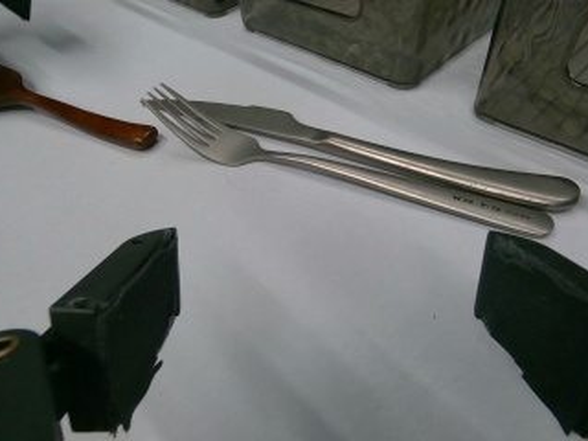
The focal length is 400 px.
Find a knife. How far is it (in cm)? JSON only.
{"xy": [544, 192], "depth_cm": 15.9}
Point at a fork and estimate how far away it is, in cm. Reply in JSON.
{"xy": [215, 142], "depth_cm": 20.8}
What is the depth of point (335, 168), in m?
0.18
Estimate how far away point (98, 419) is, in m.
0.06
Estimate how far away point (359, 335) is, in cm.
13.4
